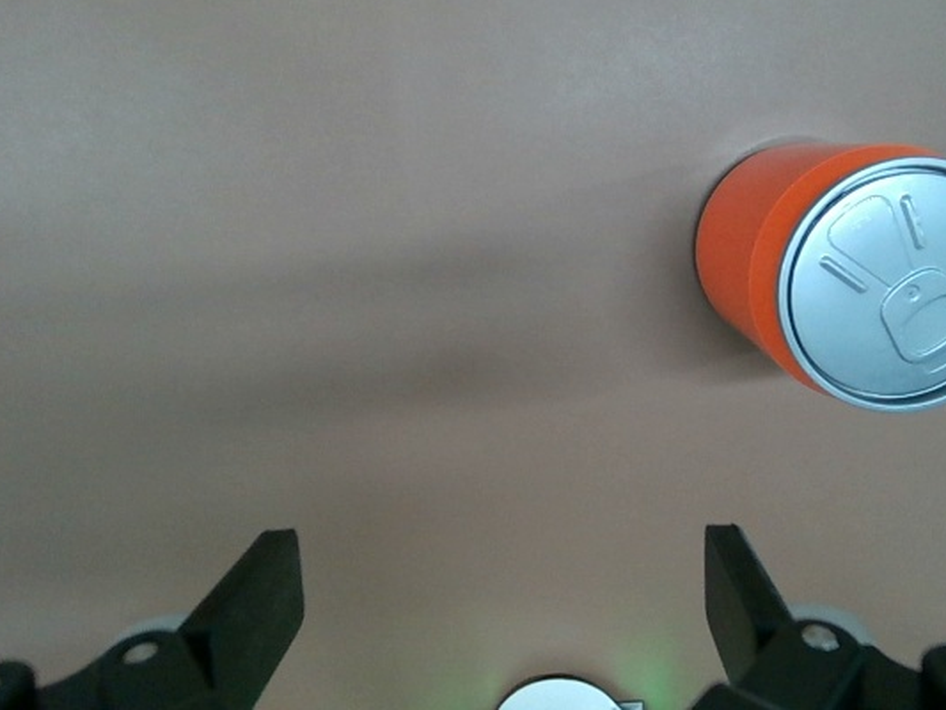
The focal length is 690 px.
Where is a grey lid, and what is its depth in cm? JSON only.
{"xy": [906, 288], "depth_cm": 44.0}
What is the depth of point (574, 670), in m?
0.706
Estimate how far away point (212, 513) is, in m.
0.663
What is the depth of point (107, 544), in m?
0.668
